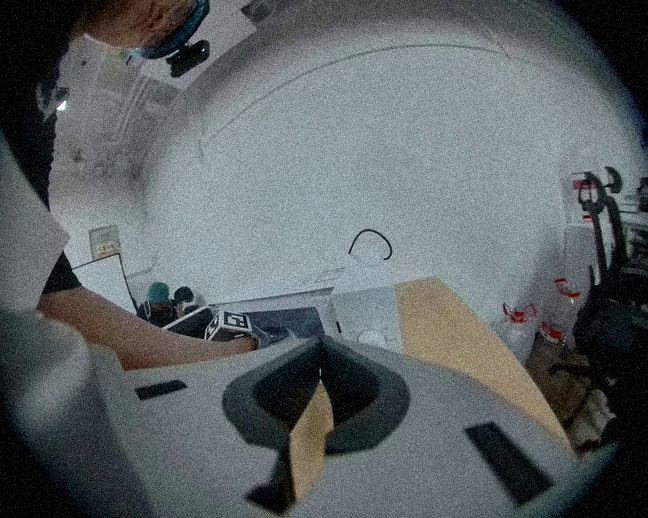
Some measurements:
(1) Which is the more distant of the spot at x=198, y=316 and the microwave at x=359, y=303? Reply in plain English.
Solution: Farther: the spot at x=198, y=316
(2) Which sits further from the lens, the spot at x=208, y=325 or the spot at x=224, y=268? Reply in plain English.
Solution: I'd go with the spot at x=224, y=268.
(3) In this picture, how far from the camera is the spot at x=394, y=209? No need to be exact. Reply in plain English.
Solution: Close to 63 cm.
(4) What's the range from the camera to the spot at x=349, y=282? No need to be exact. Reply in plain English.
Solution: Its depth is about 21 cm.
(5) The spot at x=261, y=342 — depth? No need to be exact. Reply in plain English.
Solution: The spot at x=261, y=342 sits about 28 cm away.
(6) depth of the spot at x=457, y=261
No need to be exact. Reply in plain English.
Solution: About 59 cm from the camera.
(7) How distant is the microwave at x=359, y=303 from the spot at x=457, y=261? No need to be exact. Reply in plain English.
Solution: Somewhere around 72 cm.
